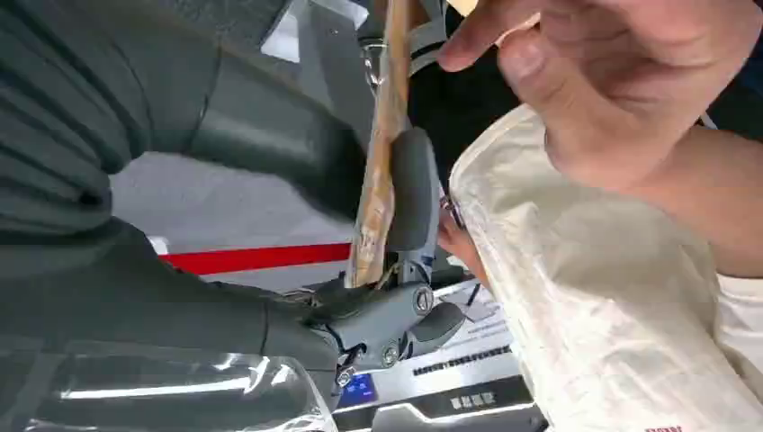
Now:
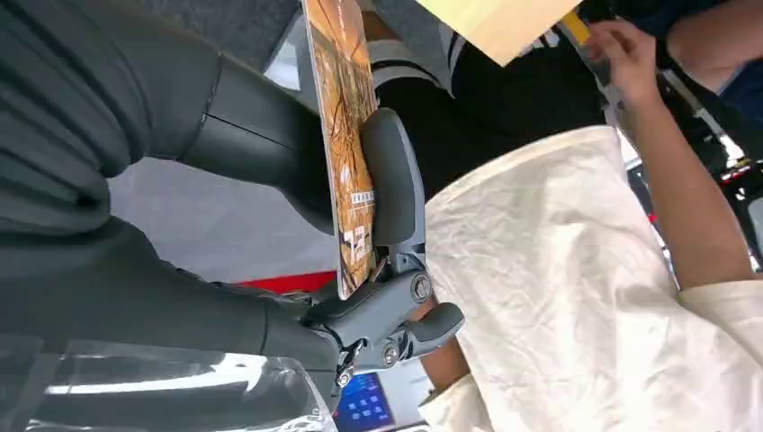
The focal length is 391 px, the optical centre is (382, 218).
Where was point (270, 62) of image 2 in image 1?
[271, 30]
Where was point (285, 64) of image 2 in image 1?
[286, 34]
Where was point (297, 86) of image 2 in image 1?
[296, 59]
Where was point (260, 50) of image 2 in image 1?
[261, 19]
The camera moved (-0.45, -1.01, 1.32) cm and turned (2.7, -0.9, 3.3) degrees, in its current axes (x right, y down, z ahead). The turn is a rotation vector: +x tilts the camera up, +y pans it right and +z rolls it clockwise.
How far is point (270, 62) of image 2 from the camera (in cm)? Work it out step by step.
Same point in image 1: (271, 30)
Lens distortion: small
Corrected for the turn = (271, 30) rotated by (-2.7, 0.9, -3.3) degrees = (270, 59)
Parallax in y = 59 − 62 = -3 px, too small to triangulate
Estimated depth ≈ 140.0 cm
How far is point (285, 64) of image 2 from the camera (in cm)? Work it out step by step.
Same point in image 1: (286, 34)
Lens distortion: small
Corrected for the turn = (286, 34) rotated by (-2.7, 0.9, -3.3) degrees = (285, 62)
Parallax in y = 62 − 64 = -2 px, too small to triangulate
Estimated depth ≈ 142.5 cm
